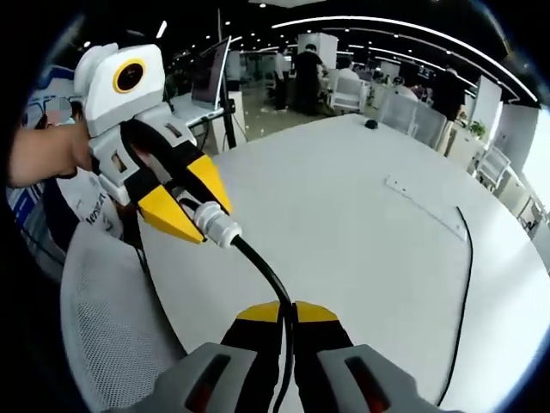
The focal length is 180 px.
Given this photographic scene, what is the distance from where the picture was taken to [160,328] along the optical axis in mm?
206

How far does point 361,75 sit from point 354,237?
3.263m

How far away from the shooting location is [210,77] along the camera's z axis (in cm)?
44.0

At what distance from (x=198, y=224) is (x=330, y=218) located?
0.940 feet

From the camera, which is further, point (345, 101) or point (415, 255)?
point (345, 101)

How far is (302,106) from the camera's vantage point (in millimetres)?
2970

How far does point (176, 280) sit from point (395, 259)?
38.8 centimetres

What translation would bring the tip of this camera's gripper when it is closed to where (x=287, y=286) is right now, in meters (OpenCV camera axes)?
(0.004, 0.047, 0.132)

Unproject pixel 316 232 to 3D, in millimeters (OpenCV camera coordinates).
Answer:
(63, 34, 327)

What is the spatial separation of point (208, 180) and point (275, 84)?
404.4cm

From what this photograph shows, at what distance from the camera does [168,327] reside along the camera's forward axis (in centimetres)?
21.7

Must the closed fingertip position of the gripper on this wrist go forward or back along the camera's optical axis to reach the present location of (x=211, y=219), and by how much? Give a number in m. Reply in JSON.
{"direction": "back", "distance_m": 0.020}

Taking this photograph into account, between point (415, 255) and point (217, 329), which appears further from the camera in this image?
point (415, 255)

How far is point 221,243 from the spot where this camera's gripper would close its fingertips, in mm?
64

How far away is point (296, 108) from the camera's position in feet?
10.148

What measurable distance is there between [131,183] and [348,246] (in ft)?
1.034

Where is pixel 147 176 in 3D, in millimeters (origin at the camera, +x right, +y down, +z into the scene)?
(-92, -25, 98)

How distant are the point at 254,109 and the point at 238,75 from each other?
213.8 centimetres

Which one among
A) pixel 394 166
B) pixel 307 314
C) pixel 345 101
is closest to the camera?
pixel 307 314

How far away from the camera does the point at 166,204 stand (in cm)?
9.8

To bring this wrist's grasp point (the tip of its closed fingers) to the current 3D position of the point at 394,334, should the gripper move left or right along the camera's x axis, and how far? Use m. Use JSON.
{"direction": "right", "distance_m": 0.161}

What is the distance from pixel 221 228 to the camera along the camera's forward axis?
4.00 inches

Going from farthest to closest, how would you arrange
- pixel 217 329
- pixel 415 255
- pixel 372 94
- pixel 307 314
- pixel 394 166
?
pixel 372 94, pixel 394 166, pixel 415 255, pixel 217 329, pixel 307 314

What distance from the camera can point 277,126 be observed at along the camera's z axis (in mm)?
2575

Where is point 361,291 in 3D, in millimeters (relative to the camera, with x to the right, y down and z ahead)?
(122, 119, 244)

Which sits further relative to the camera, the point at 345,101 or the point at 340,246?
the point at 345,101

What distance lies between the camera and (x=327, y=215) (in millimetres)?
355
